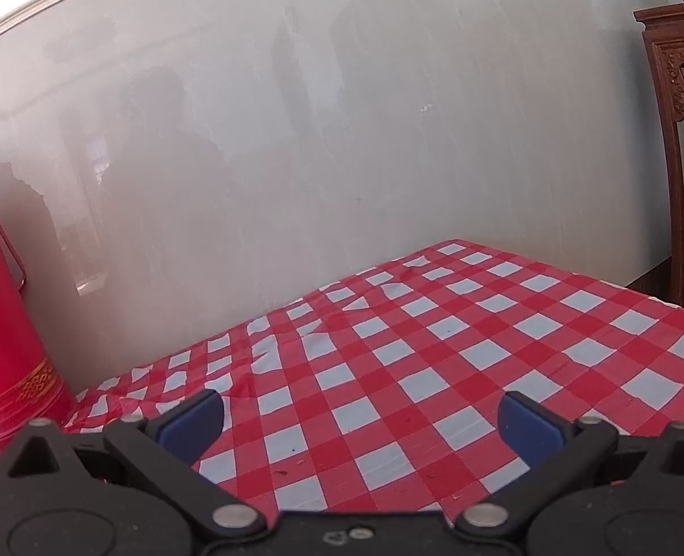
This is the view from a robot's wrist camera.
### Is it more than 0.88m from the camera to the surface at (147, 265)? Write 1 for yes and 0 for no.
0

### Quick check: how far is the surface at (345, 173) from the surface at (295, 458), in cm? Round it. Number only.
40

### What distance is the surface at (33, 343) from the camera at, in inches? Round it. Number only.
16

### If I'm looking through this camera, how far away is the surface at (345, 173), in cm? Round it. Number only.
57

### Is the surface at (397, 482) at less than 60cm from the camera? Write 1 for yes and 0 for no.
1

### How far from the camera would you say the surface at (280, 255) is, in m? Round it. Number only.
0.57

